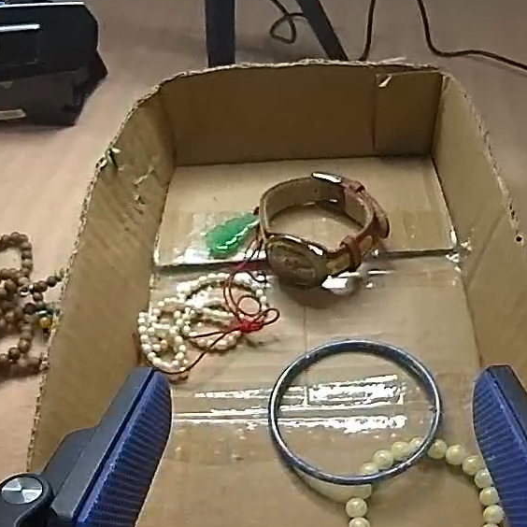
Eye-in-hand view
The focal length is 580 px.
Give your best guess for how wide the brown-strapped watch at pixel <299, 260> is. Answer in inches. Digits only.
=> 2.3
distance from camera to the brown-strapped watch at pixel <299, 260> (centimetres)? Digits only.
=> 26.4
